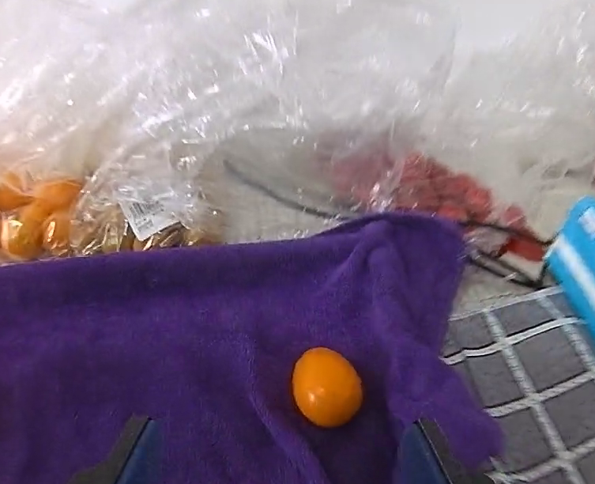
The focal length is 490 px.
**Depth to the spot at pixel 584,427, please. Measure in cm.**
Close to 20.4 centimeters.

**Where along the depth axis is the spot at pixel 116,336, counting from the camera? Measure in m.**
I'd say 0.261 meters.

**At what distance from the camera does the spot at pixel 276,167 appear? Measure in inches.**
Around 11.7 inches.

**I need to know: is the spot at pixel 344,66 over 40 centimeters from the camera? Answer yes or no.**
No.

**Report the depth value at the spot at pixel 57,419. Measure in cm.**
It's 21.5 centimeters away.

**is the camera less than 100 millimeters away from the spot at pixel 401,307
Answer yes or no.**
No.

